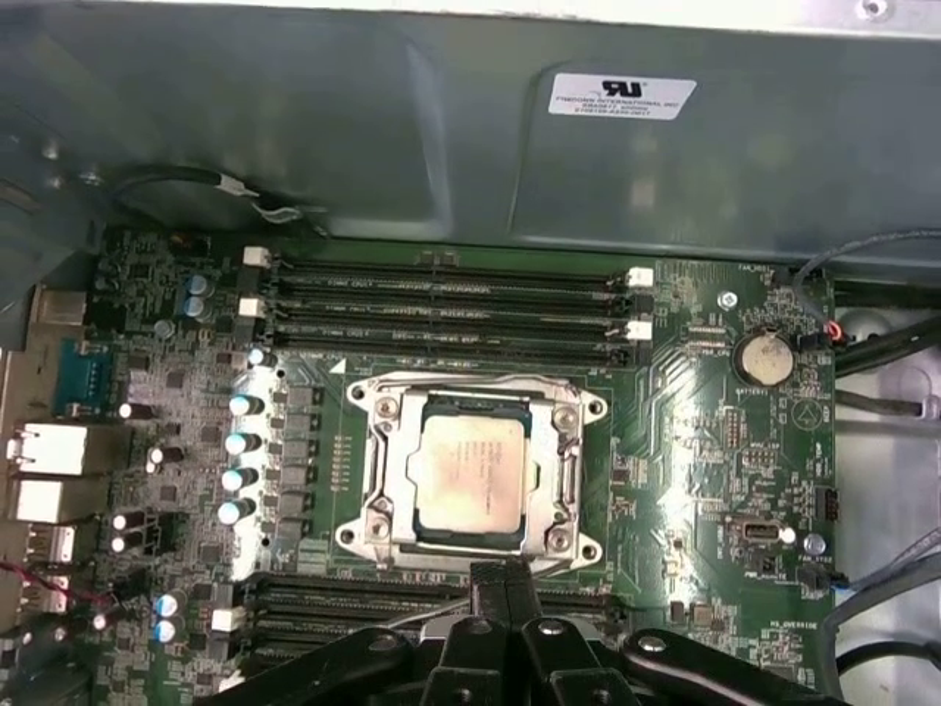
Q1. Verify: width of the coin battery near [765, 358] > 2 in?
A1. no

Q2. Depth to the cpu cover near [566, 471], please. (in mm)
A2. 222 mm

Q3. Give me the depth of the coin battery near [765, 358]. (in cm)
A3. 22.7 cm

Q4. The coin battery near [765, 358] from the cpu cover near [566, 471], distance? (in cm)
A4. 9.0 cm

